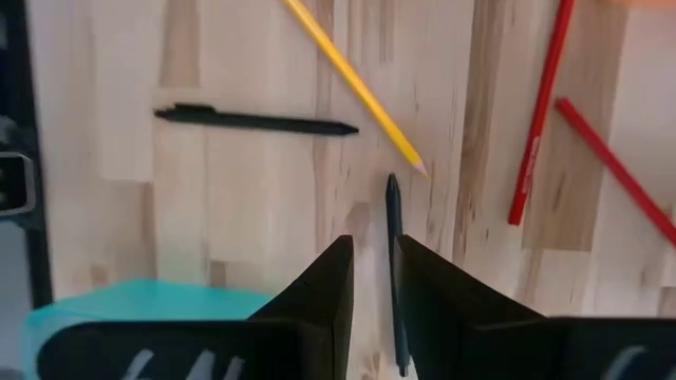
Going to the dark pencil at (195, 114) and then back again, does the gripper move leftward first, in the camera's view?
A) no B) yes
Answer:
B
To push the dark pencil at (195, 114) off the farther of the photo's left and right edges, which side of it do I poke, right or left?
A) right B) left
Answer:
B
